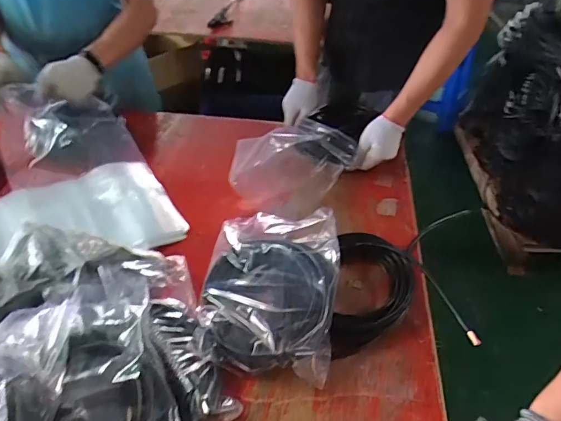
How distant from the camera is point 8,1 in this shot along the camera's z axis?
1.049 metres

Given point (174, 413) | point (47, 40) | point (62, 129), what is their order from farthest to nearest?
point (47, 40) → point (62, 129) → point (174, 413)

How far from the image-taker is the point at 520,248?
1.658 metres

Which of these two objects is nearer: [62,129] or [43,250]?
[43,250]

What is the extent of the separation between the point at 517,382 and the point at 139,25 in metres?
1.573

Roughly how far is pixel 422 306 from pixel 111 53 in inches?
38.35

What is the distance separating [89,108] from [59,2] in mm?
250

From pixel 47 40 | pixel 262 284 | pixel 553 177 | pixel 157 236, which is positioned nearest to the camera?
pixel 262 284

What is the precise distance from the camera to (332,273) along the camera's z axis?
724 mm

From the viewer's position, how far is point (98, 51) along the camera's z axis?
1152mm

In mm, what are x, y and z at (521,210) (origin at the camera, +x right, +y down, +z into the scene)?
(869, -1, 1533)

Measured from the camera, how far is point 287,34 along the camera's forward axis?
1.616 m

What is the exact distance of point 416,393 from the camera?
637mm

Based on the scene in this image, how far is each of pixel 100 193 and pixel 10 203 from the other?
0.509 feet

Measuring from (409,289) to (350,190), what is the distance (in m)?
0.320

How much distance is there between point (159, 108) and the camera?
4.298 ft

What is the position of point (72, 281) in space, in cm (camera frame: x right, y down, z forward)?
(-32.4, 11.2, 70.8)

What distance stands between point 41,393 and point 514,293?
59.04 inches

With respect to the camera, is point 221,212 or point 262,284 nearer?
point 262,284

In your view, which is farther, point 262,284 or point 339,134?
point 339,134

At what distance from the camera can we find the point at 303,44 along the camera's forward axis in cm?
117.4

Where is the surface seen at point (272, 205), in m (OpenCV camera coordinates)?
(-0.016, -0.011, 0.960)

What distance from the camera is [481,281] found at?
154.5cm
